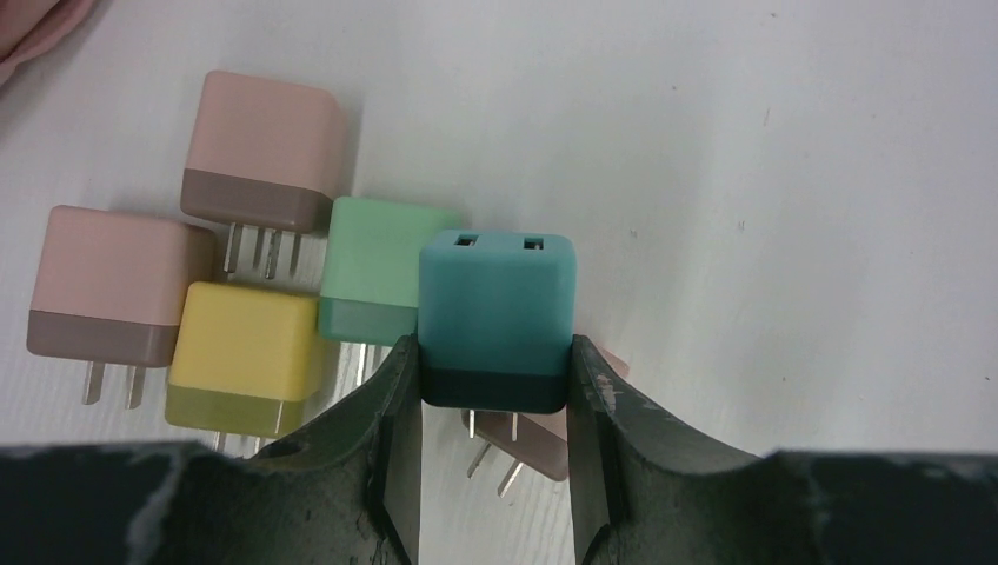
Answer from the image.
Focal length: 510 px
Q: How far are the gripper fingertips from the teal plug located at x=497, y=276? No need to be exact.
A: Approximately 3 cm.
